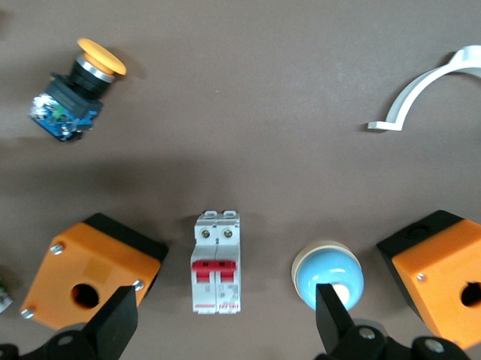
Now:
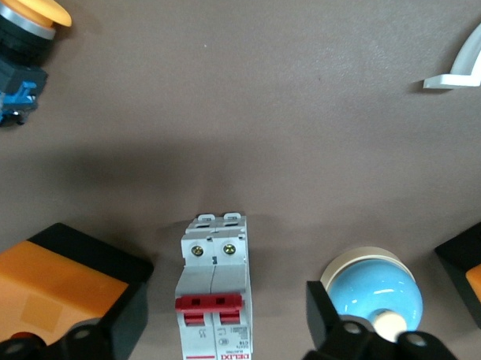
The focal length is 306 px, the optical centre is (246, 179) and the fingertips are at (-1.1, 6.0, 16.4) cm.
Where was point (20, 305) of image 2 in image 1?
[84, 263]
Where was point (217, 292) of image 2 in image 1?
[220, 259]
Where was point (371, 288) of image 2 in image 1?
[327, 269]
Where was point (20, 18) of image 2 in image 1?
[94, 69]
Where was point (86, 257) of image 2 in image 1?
[122, 238]
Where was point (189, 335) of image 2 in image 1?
[198, 289]
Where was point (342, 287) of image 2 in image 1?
[307, 267]
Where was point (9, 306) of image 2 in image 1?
[76, 264]
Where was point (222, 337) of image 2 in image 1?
[221, 292]
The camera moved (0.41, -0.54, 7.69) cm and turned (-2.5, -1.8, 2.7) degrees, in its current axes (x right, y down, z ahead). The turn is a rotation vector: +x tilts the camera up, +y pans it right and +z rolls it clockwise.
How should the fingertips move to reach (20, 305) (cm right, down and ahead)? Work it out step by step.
In image 1: (84, 263)
Lens distortion: small
Corrected for the turn = (84, 263) rotated by (2.5, 1.8, -2.7) degrees = (102, 255)
Disparity in x = 102 - 20 = 82 px
Pixels from centre = 102 - 246 = -144 px
Depth = (focal length · move right - pixels from centre · move ahead) / disparity = (306 · 0.41 - (-144) · 7.69) / 82 = (125.46 - (-1107.36)) / 82 = 1232.82 / 82 = 15.0 cm
Right of the camera ≈ -11.2 cm
Down from the camera ≈ 6.3 cm
From the fingertips = (right, down, depth) - fingertips = (-11.2, 6.3, 15.0) - (-1.1, 6.0, 16.4) = (-10.1, 0.3, -1.4) cm
Between the fingers? no
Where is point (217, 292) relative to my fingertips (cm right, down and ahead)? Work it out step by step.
In image 1: (220, 259)
Lens distortion: small
Corrected for the turn = (220, 259) rotated by (2.5, 1.8, -2.7) degrees = (233, 246)
Disparity in y = 246 - 292 = -46 px
Pixels from centre = 246 - 179 = 67 px
Depth = (focal length · move down - pixels from centre · move ahead) / disparity = (306 · (-0.54) - 67 · 7.69) / (-46) = (-165.24 - 515.23) / (-46) = -680.47 / (-46) = 14.8 cm
Right of the camera = (x - centre x) · depth / focal length = (217 - 246) · 14.8 / 306 = -1.4 cm
Down from the camera = (y - centre y) · depth / focal length = (292 - 179) · 14.8 / 306 = 5.5 cm
From the fingertips = (right, down, depth) - fingertips = (-1.4, 5.5, 14.8) - (-1.1, 6.0, 16.4) = (-0.3, -0.5, -1.6) cm
Between the fingers? yes
